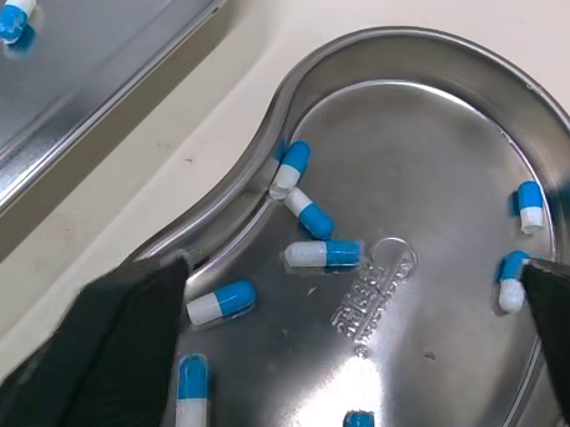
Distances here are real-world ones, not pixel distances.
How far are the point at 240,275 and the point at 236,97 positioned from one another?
69 mm

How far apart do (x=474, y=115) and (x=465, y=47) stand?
25mm

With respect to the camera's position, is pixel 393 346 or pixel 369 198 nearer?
pixel 393 346

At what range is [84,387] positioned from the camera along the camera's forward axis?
0.060 m

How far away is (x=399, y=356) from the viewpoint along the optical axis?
14.6 cm

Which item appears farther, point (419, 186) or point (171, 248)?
point (419, 186)

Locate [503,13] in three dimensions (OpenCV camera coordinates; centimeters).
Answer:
(9.8, -9.1, 21.6)

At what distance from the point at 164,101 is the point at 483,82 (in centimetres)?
11.6

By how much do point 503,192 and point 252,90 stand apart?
3.91 inches

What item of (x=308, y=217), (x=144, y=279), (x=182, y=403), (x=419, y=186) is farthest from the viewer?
(x=419, y=186)

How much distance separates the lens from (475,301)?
156mm

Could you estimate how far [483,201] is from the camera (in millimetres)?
172

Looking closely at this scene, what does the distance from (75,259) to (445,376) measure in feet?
0.388

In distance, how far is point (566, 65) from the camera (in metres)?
0.206

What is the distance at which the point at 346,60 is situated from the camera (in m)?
0.169

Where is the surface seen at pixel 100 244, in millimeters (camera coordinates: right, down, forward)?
(-57, 10, 154)

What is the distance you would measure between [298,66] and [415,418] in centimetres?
11.5

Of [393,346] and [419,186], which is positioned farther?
[419,186]

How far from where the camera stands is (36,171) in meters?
0.137

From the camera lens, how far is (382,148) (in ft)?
0.576

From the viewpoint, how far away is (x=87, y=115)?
0.474 feet

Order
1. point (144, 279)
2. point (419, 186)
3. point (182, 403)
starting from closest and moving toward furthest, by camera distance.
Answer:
1. point (144, 279)
2. point (182, 403)
3. point (419, 186)

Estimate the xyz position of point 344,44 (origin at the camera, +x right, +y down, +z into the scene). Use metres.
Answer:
(0.020, -0.057, 0.166)
